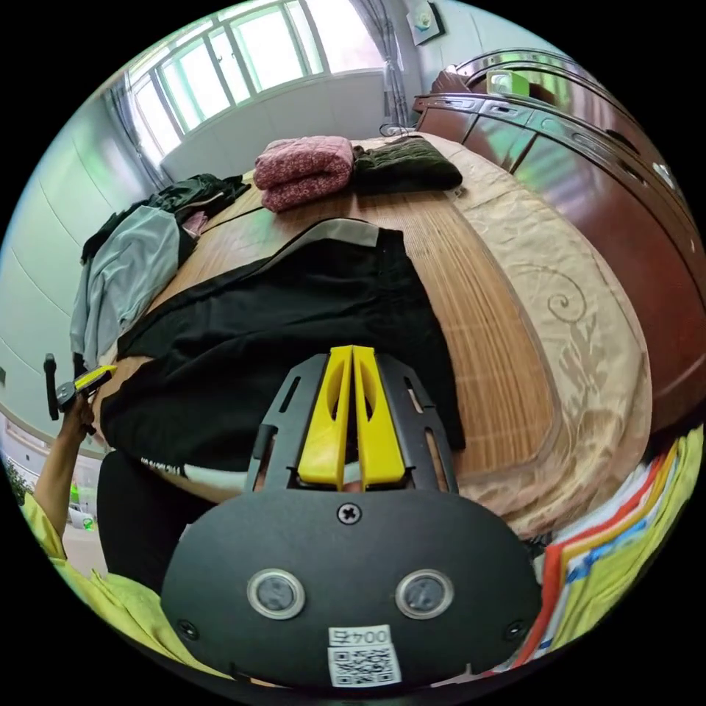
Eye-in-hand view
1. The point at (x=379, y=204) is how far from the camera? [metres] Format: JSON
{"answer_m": 0.52}
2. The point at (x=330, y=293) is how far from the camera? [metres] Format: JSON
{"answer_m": 0.35}
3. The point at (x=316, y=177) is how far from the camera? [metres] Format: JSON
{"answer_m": 0.51}
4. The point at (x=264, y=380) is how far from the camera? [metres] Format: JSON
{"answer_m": 0.31}
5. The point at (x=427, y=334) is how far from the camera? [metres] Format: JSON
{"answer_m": 0.28}
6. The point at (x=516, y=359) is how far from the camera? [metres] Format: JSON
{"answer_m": 0.25}
